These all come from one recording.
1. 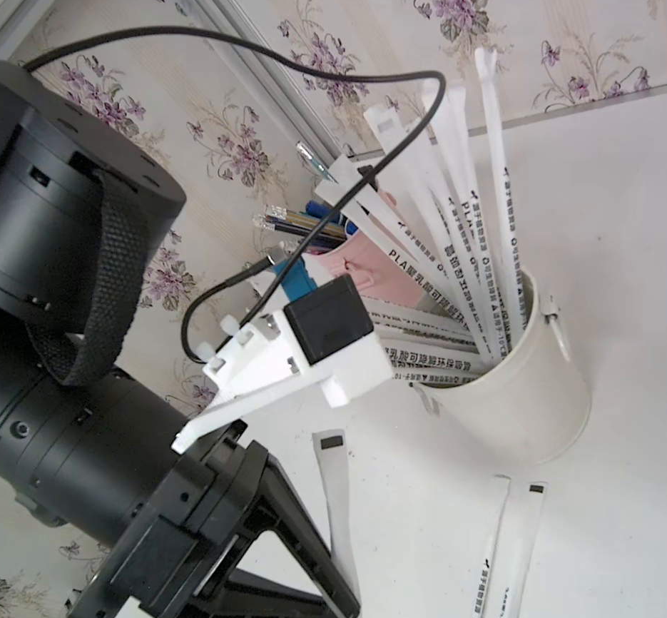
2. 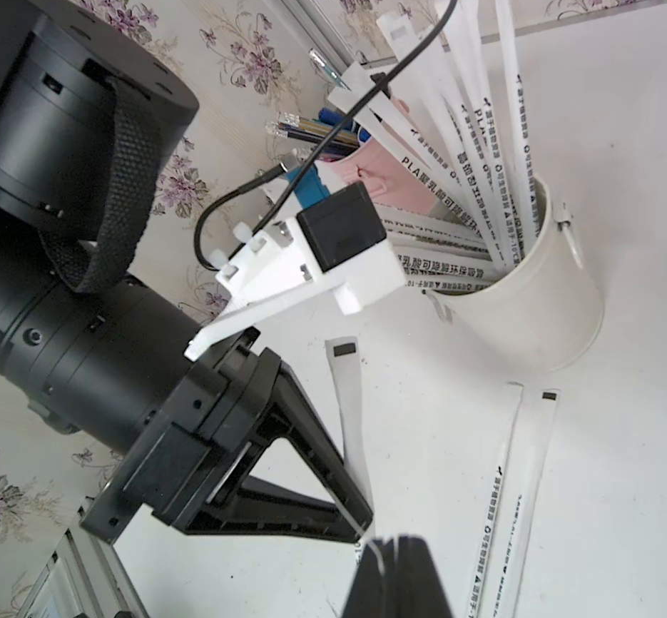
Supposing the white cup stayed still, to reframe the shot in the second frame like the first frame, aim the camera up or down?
Up.
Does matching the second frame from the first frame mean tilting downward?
Yes.
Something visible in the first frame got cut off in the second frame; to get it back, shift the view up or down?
Up.
